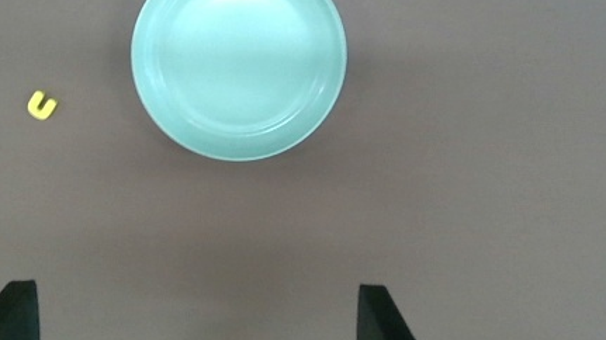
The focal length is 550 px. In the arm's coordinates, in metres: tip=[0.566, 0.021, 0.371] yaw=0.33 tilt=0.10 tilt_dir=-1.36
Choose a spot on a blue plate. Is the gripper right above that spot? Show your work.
Blue plate: at (238, 52)
Going straight down, the gripper lands at: (229, 77)
Error right in the picture ≈ 0.010 m
Error up in the picture ≈ 0.025 m
Picture right, in the arm's axes = (cos(yaw), sin(yaw)) = (cos(0.33), sin(0.33)) = (0.946, 0.324)
Picture up, in the arm's axes = (-sin(yaw), cos(yaw)) = (-0.324, 0.946)
Move = error right · picture right + error up · picture up = 0.010 · (0.946, 0.324) + 0.025 · (-0.324, 0.946) = (0.001, 0.027) m
Target = tip + move = (0.566, 0.021) + (0.001, 0.027) = (0.567, 0.048) m
Distance to move = √(0.001² + 0.027²) = 0.027 m
Lined up (within 0.02 m)? 0.027 ≥ 0.02, so no
